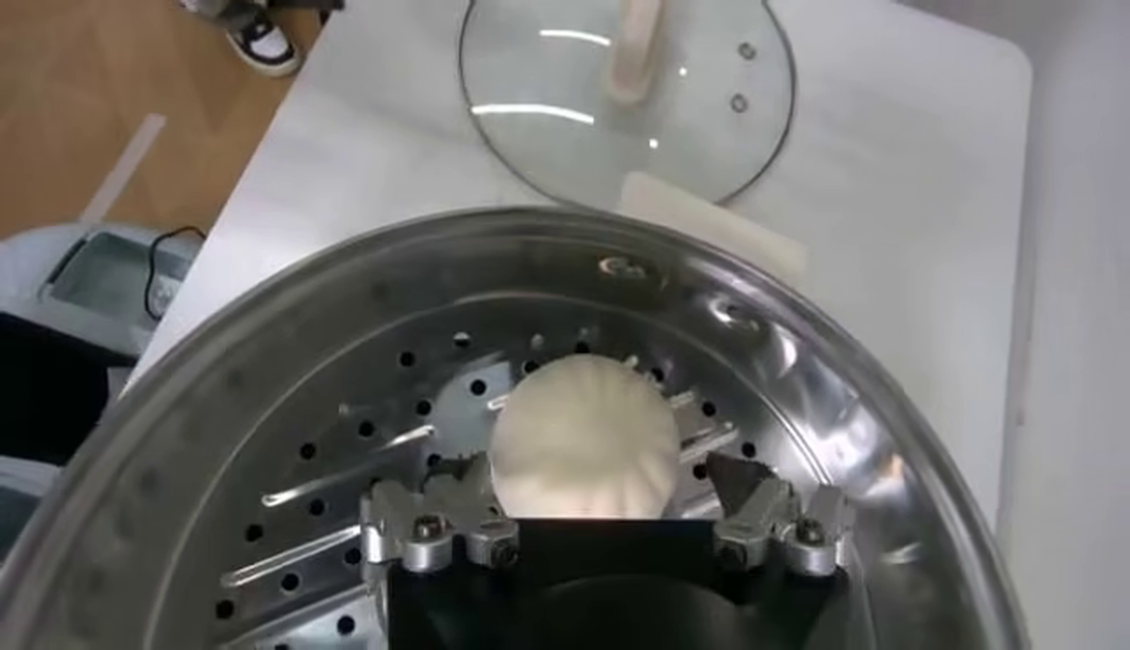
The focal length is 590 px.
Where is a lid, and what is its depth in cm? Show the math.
Position in the image: (693, 128)
Opposite edges: (468, 105), (791, 105)
Span in pixels = 791 - 468 = 323 px
Physical span ≈ 27.0 cm
Distance from the camera = focal length * physical span / span in pixels = 590 * 27.0 / 323 = 49.3 cm
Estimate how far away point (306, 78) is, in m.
0.455
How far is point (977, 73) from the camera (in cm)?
53.3
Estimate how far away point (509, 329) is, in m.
0.260
